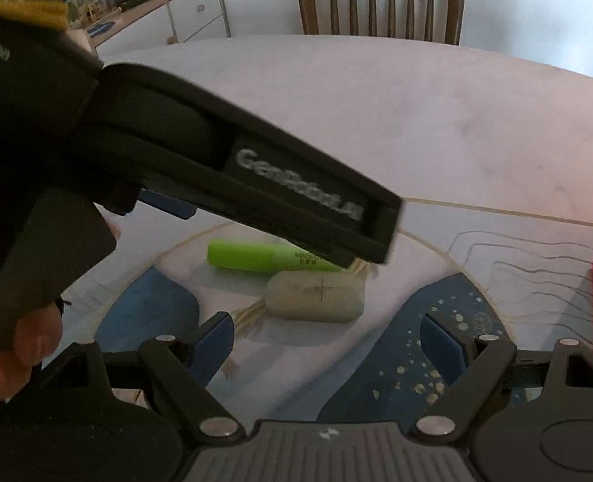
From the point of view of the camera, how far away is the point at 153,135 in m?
0.067

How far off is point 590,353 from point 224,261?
0.184 meters

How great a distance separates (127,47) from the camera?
2.211ft

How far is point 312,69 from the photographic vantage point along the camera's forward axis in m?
0.374

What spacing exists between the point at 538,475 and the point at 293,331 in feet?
0.506

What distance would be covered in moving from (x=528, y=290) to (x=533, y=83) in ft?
0.919

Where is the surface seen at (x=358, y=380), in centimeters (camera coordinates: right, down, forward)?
(2.8, 6.6, 16.5)

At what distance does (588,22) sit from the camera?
0.703 meters

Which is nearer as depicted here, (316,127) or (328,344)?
(328,344)

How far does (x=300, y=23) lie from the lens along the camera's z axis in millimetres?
1035

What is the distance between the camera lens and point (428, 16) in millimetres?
811

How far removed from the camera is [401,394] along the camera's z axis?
0.157 meters

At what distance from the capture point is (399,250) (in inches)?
8.26

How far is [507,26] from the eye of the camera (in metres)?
0.834

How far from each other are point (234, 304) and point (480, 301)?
135 millimetres

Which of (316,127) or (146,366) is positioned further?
(316,127)

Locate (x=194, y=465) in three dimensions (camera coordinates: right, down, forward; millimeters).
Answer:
(-16, 34, 47)

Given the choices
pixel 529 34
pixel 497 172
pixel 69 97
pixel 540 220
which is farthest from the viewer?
pixel 529 34

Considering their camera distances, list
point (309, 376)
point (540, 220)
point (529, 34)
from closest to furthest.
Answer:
point (309, 376)
point (540, 220)
point (529, 34)

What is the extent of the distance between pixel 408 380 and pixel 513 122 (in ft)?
0.827

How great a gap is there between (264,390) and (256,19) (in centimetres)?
119.4

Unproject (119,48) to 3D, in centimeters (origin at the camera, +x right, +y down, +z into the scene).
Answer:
(-38.9, -40.5, 65.1)

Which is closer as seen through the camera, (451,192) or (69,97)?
(69,97)
